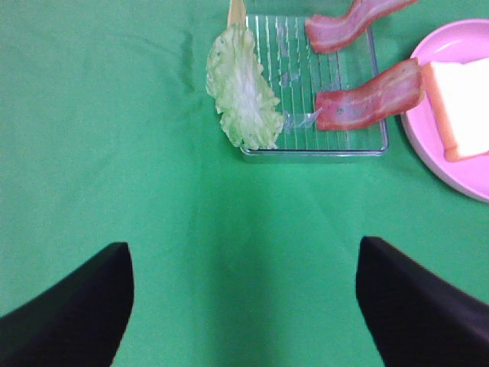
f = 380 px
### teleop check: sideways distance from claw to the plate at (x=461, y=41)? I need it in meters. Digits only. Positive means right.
0.250

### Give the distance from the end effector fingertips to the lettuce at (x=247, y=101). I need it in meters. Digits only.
0.231

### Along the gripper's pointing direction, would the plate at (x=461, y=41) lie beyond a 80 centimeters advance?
No

